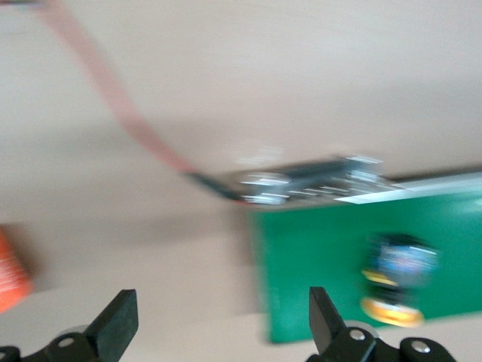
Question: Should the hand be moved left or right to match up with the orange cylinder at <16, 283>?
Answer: left

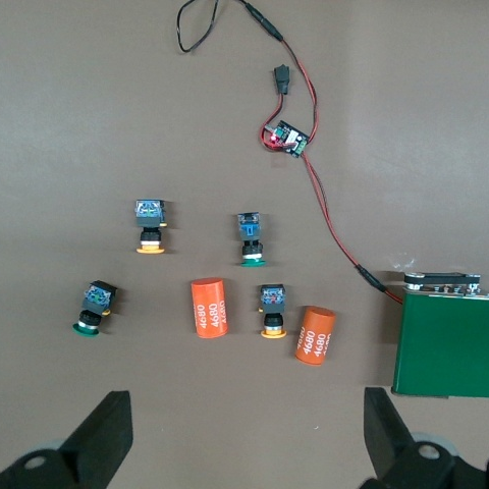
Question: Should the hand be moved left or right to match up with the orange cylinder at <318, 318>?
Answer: right

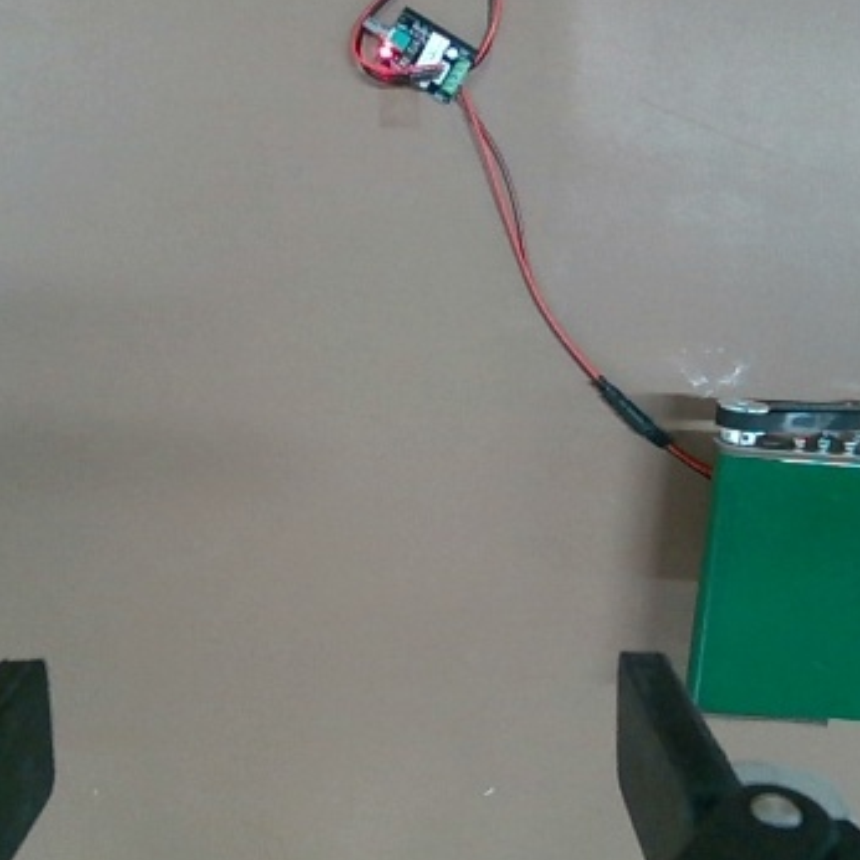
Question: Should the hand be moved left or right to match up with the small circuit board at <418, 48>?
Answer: right

